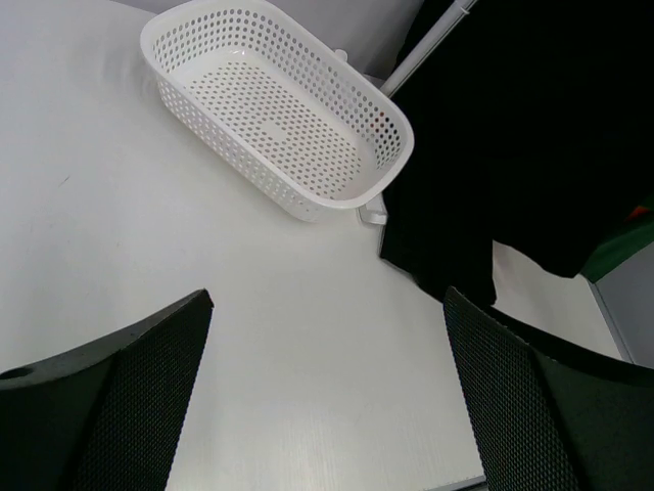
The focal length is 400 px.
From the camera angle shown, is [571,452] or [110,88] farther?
[110,88]

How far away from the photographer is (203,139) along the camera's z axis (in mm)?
518

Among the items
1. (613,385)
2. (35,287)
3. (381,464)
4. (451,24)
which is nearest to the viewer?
(613,385)

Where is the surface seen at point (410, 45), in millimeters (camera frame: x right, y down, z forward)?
(134, -341, 666)

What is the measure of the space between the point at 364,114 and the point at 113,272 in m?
0.399

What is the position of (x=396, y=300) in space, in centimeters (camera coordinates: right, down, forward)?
(9.3, 7.2, 55.7)

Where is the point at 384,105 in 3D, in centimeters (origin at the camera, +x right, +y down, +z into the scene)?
(7.7, -20.4, 56.8)

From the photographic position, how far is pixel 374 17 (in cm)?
69.5

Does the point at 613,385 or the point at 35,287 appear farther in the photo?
the point at 35,287

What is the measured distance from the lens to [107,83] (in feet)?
1.671

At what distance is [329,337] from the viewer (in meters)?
0.486

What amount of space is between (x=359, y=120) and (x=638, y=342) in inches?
27.65

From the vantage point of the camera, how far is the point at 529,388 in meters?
0.086

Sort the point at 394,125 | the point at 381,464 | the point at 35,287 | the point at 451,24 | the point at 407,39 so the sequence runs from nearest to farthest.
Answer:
the point at 35,287 → the point at 381,464 → the point at 451,24 → the point at 394,125 → the point at 407,39

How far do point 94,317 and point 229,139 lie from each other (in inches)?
9.45

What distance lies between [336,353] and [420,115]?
41.4 centimetres

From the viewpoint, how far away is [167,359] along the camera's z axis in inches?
4.31

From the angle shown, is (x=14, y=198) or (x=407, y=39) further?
(x=407, y=39)

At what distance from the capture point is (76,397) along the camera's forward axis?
0.233ft

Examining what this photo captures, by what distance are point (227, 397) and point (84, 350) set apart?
13.54 inches

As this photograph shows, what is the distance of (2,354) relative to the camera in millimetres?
341

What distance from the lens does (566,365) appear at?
0.076 m

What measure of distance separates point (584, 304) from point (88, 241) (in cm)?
82.0
